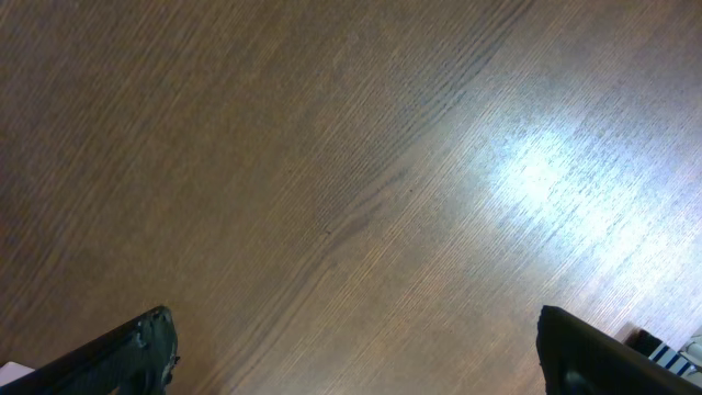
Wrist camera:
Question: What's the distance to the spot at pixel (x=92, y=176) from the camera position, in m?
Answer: 0.254 m

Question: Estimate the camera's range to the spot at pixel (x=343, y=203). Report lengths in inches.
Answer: 11.3 in

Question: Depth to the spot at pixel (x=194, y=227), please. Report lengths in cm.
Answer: 27.3 cm

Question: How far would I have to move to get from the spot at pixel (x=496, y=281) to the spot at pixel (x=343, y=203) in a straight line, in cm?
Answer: 16.4 cm

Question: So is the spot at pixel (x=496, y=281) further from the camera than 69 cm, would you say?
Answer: no

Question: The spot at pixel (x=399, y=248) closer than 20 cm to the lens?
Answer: no

